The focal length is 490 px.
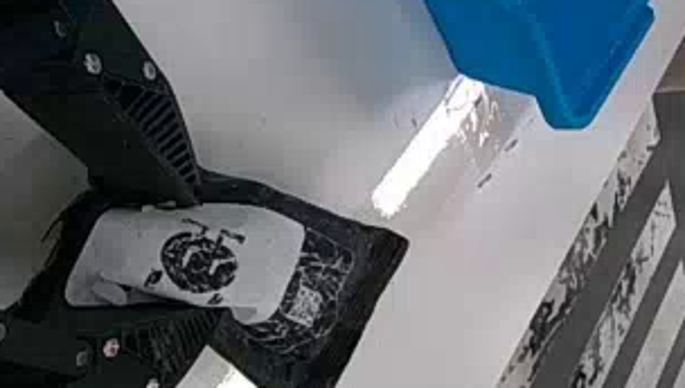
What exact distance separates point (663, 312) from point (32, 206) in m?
3.125

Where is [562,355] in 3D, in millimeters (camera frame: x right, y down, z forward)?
(893, 655, 1901)

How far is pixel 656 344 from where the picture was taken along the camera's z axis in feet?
8.464

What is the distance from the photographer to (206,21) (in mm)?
249

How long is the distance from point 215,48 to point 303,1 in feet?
0.197

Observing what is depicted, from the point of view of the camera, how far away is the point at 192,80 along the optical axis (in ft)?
0.814

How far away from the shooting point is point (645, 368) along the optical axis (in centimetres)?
251.1

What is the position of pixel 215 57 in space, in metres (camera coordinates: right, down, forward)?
(-0.063, -0.068, 0.253)

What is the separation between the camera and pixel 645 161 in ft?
7.126

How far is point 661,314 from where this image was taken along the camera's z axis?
2573 millimetres

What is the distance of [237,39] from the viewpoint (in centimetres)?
25.9

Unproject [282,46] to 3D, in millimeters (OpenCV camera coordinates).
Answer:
(-32, -81, 275)

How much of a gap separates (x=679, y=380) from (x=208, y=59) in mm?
3672

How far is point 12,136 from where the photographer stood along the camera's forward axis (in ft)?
0.699

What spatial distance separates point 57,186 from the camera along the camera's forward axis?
0.742ft
